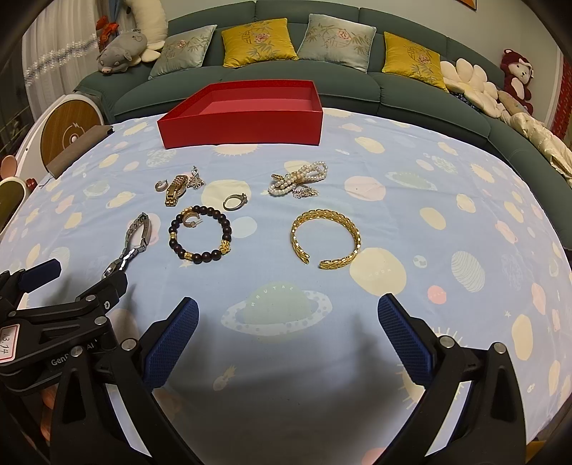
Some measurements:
Comparing the surface at column 249, row 411 with the surface at column 439, row 258, the nearer to the camera is the surface at column 249, row 411.
Between the surface at column 111, row 334 and the surface at column 176, row 245, the object deeper in the scene is the surface at column 176, row 245.
The estimated distance from the surface at column 142, row 98 to the surface at column 138, row 211 is 105.6 cm.
Looking at the surface at column 138, row 211 and the surface at column 188, row 329, the camera sits closer to the surface at column 188, row 329.
From the lens, the surface at column 142, row 98 is about 79.5 cm away.
The direct distance between the surface at column 249, row 411 and the surface at column 176, row 245 works out to 13.9 cm.
As the crow flies, the surface at column 439, row 258 to the surface at column 188, row 329 is 20.4 cm.
